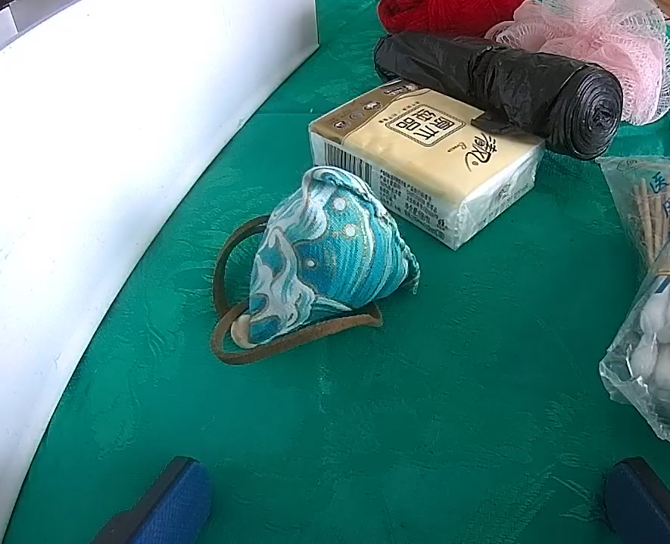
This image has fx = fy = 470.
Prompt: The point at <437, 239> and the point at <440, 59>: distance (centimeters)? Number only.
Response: 8.7

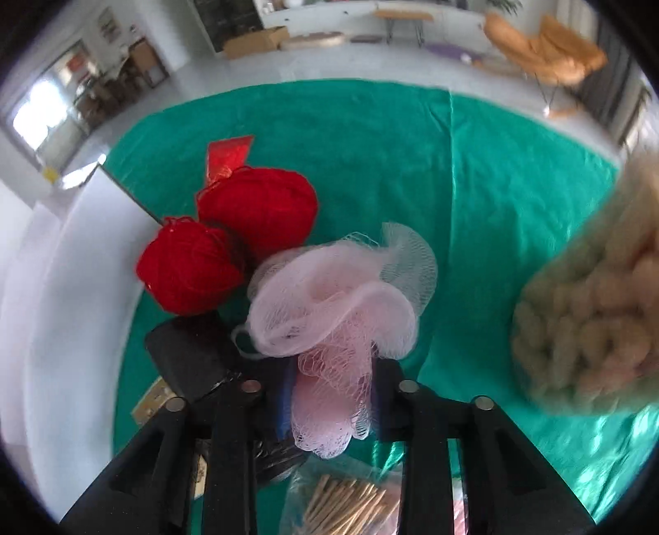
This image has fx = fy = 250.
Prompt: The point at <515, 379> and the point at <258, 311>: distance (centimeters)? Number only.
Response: 14.9

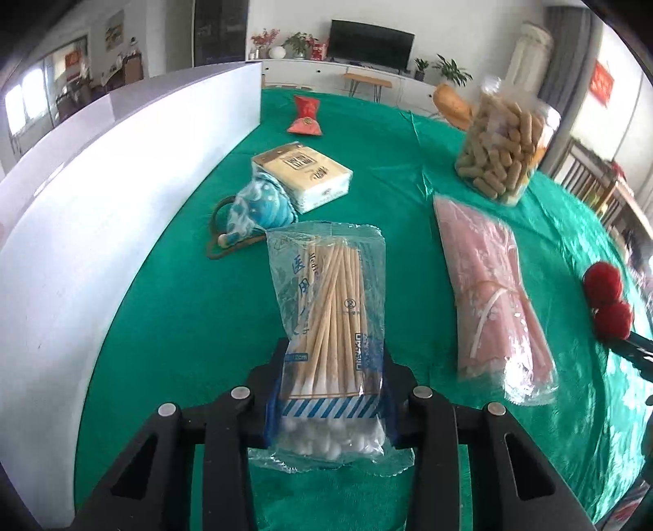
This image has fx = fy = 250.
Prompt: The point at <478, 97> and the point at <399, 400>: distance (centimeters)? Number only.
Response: 303.8

